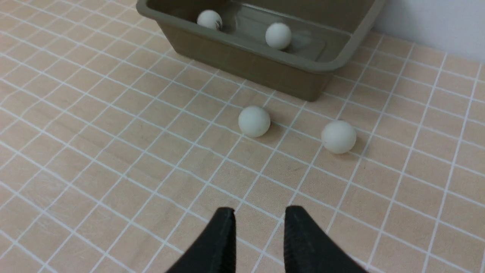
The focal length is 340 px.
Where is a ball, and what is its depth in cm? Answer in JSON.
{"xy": [255, 120], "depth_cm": 41.6}
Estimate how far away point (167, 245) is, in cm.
36.4
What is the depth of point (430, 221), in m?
0.367
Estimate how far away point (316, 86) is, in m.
0.432
